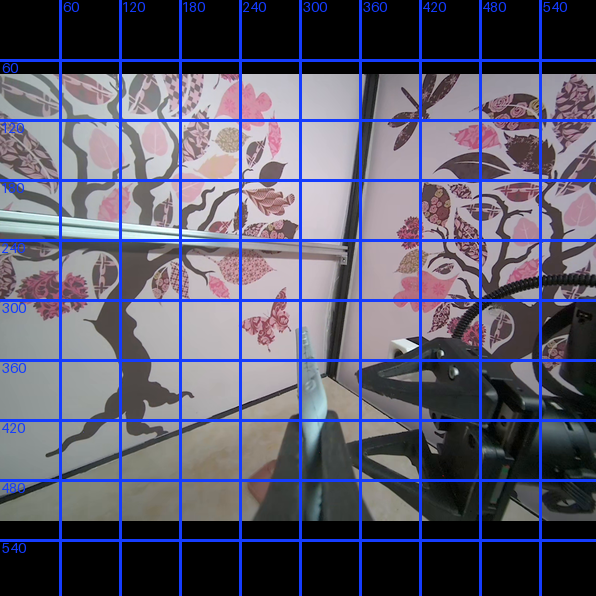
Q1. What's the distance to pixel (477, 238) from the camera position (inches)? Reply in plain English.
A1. About 23.0 inches from the camera.

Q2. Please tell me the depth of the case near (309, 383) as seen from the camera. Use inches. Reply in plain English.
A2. It's roughly 3.9 inches from the lens.

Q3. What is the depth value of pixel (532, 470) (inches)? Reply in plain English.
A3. 6.1 inches, roughly.

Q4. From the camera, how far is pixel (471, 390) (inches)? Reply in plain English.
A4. Somewhere near 5.7 inches.

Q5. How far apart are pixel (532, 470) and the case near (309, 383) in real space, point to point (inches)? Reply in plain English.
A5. Somewhere around 6.6 inches.

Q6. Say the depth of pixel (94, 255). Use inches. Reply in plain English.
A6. Looks like 18.5 inches.

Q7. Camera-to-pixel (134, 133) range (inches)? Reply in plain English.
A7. The camera is 17.9 inches from pixel (134, 133).

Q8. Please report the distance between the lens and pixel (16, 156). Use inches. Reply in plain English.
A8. About 15.0 inches from the camera.

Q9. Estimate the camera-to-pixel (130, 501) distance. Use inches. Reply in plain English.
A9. Looks like 17.6 inches.

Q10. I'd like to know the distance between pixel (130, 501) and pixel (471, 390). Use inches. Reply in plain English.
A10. Approximately 21.9 inches.

